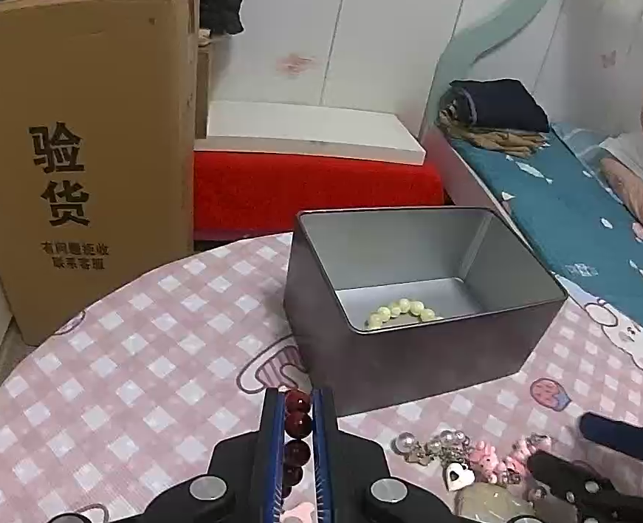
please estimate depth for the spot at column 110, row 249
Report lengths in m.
~0.878 m
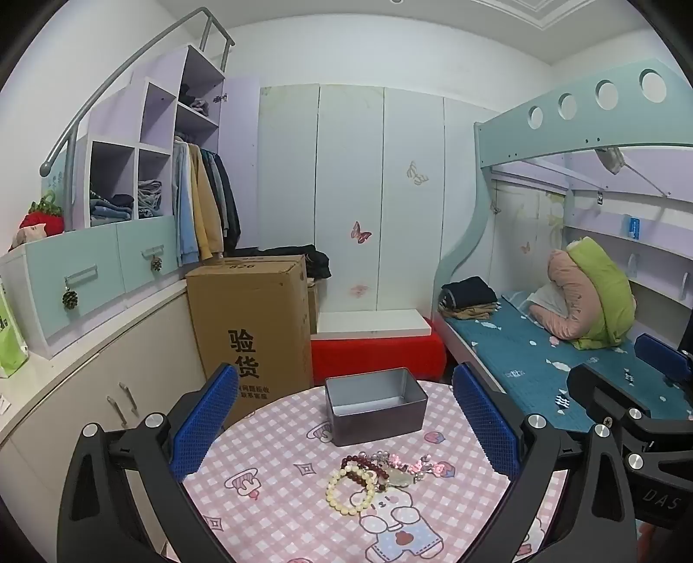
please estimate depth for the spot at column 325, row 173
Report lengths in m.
~1.494 m
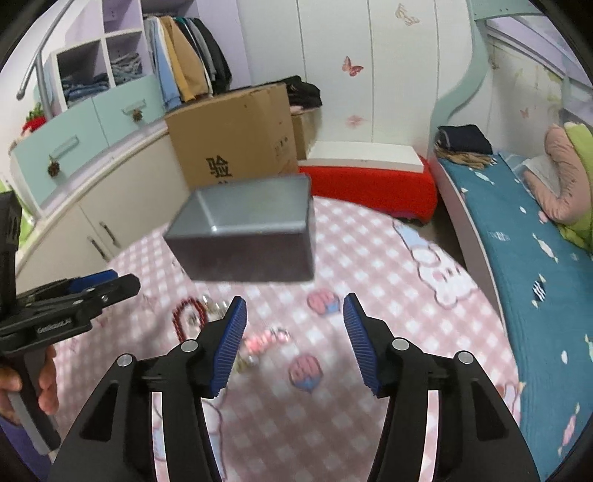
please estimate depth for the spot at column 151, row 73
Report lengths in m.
~0.690 m
